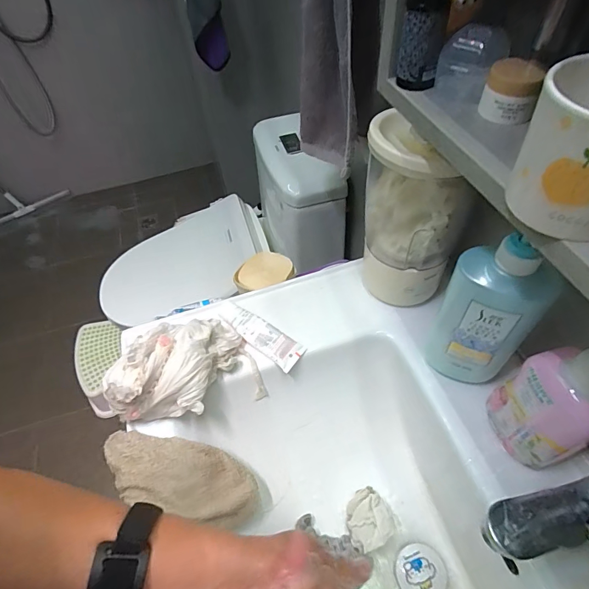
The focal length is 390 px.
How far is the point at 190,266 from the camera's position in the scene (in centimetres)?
123.4

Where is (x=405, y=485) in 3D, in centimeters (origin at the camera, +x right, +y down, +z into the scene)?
(16.0, 27.7, 56.1)

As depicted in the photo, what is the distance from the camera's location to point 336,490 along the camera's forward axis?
0.562m

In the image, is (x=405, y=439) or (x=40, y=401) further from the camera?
(x=40, y=401)

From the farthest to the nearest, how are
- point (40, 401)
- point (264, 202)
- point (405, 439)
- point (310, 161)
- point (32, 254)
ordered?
point (32, 254) → point (40, 401) → point (264, 202) → point (310, 161) → point (405, 439)

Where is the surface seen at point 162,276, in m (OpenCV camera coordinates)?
(-0.424, -0.059, 1.236)

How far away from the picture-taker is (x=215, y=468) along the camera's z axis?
0.479 metres

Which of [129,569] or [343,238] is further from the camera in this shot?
[343,238]

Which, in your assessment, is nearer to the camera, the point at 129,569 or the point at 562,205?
the point at 562,205

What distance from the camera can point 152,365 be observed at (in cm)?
47.1

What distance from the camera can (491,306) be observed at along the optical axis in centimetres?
36.6

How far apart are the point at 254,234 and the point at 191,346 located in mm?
784

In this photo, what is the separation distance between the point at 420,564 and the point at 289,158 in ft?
2.712

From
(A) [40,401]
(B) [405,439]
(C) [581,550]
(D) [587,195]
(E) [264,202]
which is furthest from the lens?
(A) [40,401]

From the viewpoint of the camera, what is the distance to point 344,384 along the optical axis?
57.3 cm

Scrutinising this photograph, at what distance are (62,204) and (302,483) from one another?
2103 mm

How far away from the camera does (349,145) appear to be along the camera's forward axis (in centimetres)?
56.3

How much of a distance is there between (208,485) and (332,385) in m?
0.214

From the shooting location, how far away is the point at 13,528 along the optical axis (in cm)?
25.5

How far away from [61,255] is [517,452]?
211.9 cm

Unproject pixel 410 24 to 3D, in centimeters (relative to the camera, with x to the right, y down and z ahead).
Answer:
(9.2, -21.4, 30.7)

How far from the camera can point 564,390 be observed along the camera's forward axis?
34.0 centimetres

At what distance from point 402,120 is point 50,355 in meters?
1.776
